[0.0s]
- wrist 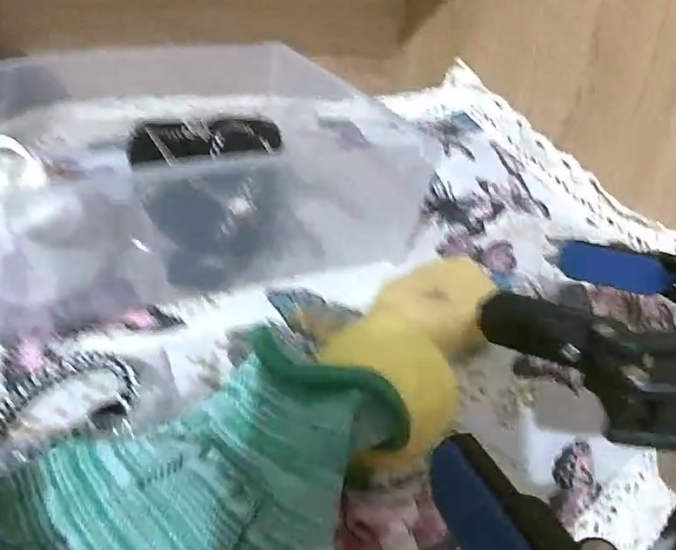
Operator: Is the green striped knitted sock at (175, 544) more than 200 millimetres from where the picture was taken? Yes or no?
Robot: No
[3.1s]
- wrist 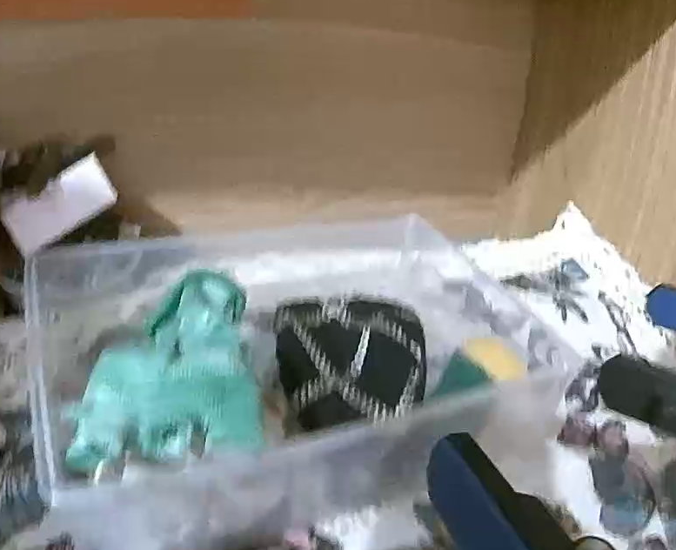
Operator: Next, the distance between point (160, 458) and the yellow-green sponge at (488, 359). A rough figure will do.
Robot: 164 millimetres
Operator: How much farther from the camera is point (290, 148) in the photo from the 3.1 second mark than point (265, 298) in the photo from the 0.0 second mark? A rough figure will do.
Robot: 192 millimetres
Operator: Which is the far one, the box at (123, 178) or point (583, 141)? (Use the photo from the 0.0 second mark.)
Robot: Point (583, 141)
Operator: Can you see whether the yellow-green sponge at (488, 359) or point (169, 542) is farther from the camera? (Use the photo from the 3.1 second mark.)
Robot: The yellow-green sponge at (488, 359)
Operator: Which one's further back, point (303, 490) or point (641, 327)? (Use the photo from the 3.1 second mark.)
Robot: Point (641, 327)
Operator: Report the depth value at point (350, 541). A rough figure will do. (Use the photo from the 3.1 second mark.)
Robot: 222 millimetres
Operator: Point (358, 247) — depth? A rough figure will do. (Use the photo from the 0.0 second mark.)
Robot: 271 millimetres
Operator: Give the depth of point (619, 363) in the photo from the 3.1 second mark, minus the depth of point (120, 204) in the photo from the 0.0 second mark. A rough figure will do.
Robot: 39 millimetres
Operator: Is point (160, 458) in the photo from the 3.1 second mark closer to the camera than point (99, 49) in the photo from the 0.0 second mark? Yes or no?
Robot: Yes
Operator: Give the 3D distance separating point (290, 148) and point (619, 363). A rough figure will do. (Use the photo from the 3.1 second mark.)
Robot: 309 millimetres
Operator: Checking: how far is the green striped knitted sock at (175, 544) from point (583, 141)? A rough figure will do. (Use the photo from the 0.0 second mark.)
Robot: 435 millimetres
